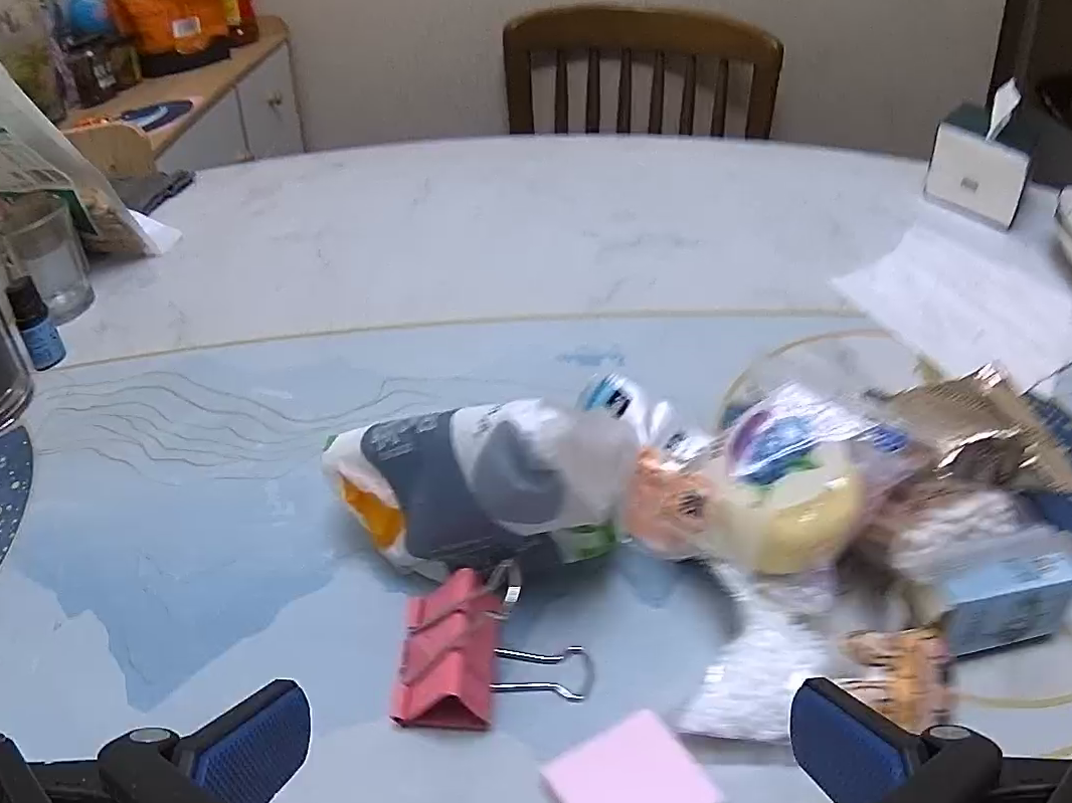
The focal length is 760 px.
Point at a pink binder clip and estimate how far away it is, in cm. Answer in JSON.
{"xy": [451, 628], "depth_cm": 24.9}
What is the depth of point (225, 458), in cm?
34.4
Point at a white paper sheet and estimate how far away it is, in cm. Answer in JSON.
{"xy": [959, 307], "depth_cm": 43.6}
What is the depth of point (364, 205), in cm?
53.3
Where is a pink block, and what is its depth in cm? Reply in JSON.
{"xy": [630, 787], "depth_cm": 22.4}
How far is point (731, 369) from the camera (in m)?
0.388
